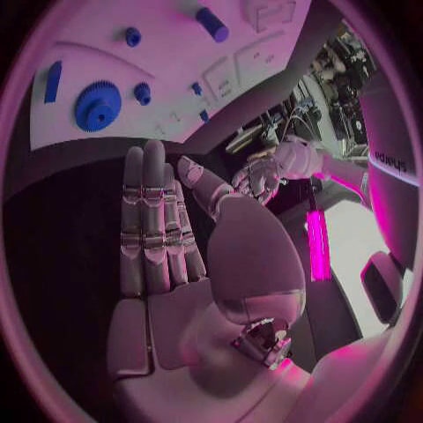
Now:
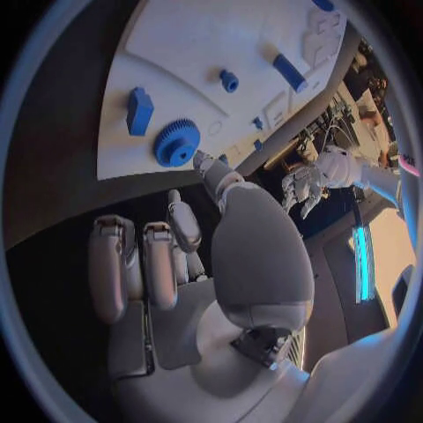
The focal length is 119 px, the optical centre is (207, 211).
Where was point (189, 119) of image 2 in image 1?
[107, 80]
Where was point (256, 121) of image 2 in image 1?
[194, 86]
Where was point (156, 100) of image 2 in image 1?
[71, 66]
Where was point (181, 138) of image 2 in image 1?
[99, 100]
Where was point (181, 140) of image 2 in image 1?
[99, 102]
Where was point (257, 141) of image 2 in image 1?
[204, 112]
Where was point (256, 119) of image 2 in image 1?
[195, 85]
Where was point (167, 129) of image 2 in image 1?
[85, 93]
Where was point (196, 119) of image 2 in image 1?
[115, 80]
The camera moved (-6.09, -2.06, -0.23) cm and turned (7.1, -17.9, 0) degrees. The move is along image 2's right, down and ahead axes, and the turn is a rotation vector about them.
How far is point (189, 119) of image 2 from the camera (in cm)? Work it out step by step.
Same point in image 1: (107, 80)
Lens distortion: too large to triangulate
Depth ≈ 12.1 cm
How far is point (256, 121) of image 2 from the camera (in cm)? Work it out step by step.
Same point in image 1: (194, 86)
Lens distortion: too large to triangulate
Depth ≈ 19.5 cm
